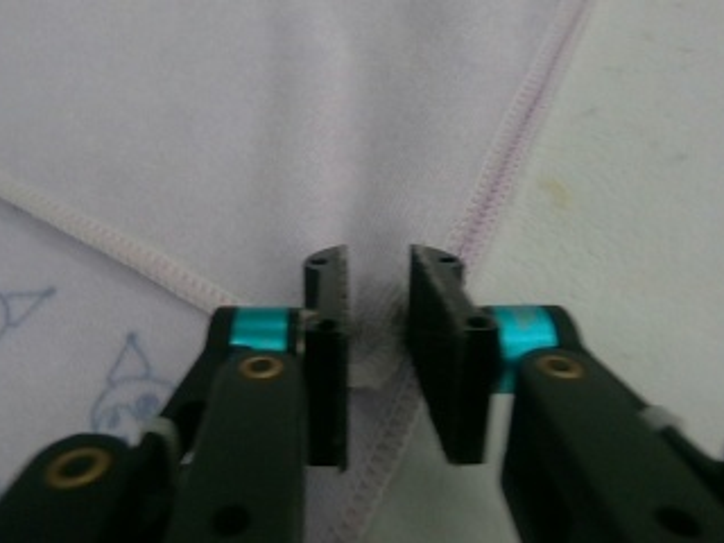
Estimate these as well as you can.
[request] How much deeper does the towel at pixel (191, 125) sit in the image than the point at (272, 315)?
A) 16.1 centimeters
B) 6.8 centimeters
C) 10.5 centimeters
[reply] B
[request] How much deeper does the point at (711, 197) sit in the image than the point at (566, 449)?
A) 7.8 centimeters
B) 17.1 centimeters
[reply] A
[request] How much deeper does the point at (437, 220) sit in the image than the point at (415, 250)?
[reply] 2.0 centimeters
[request] Is the point at (7, 270) in excess of 6 centimeters from the lens?
A) No
B) Yes
[reply] B
[request] How far away does the point at (114, 333) sit from the point where this was shot?
A) 9.9 centimeters
B) 6.3 centimeters
[reply] A
[request] How far does the towel at pixel (191, 125) sit from the point at (437, 220)?
A) 8.4 centimeters
B) 14.5 centimeters
C) 43.3 centimeters
D) 25.0 centimeters
[reply] A
